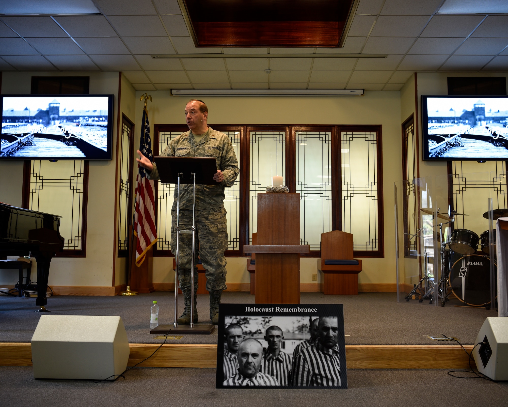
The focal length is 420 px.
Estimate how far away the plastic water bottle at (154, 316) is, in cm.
310.7
